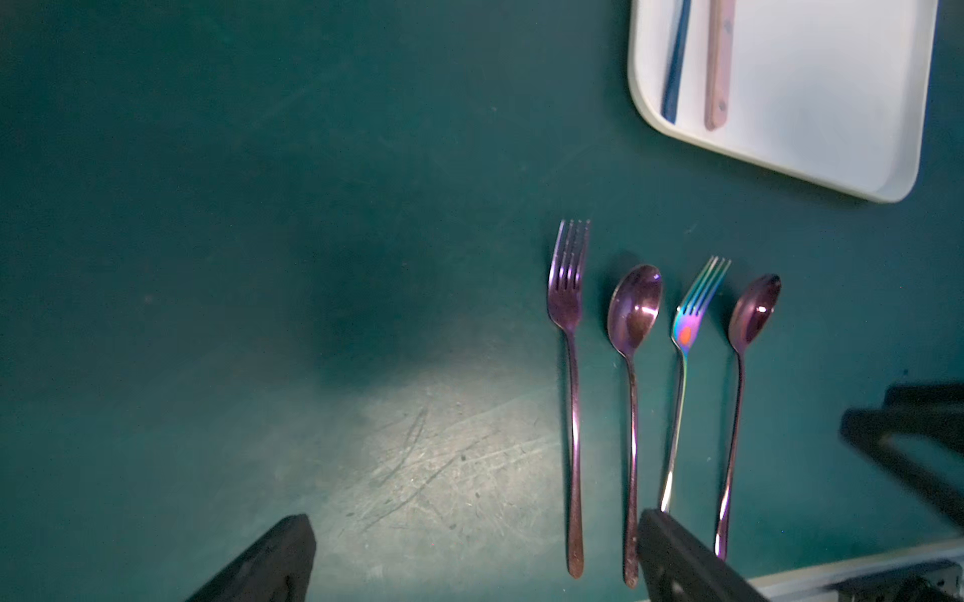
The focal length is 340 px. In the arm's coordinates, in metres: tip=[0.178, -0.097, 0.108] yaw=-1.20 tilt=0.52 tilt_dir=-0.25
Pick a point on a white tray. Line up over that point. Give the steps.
White tray: pixel (831, 61)
Spot straight below the gripper: (422, 402)
Gap right in the image ≈ 0.322 m
Gap up in the image ≈ 0.226 m
Image right, in the arm's axes = (cos(yaw), sin(yaw)) = (cos(-1.20), sin(-1.20)) = (0.362, -0.932)
Image up, in the arm's axes = (-sin(yaw), cos(yaw)) = (0.932, 0.362)
Move = gap right × image right + gap up × image up = 0.322 × (0.362, -0.932) + 0.226 × (0.932, 0.362) = (0.327, -0.218) m
New position = tip + move = (0.178, -0.097) + (0.327, -0.218) = (0.505, -0.315) m
Length of the move = √(0.327² + (-0.218)²) = 0.393 m
Lined up before the move (within 0.02 m)? 0.393 ≥ 0.02, so no
